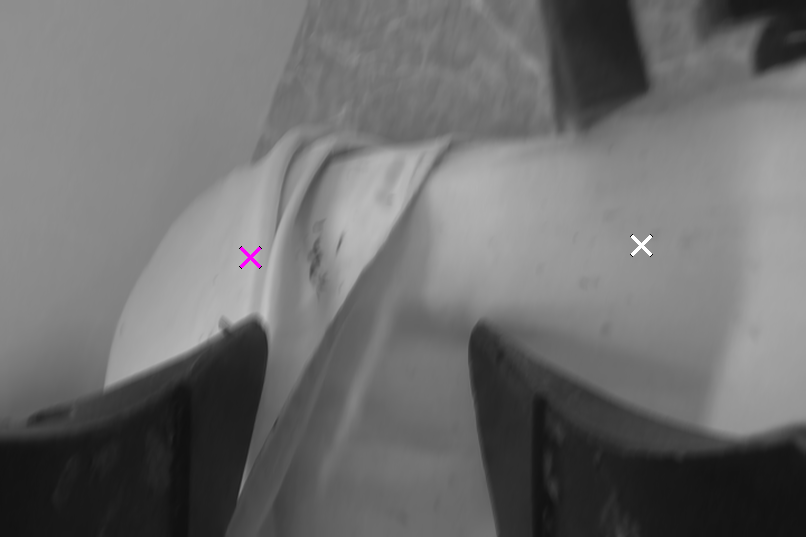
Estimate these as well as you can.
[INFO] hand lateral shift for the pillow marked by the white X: 3 in to the right.
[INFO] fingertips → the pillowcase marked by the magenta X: 3 in.
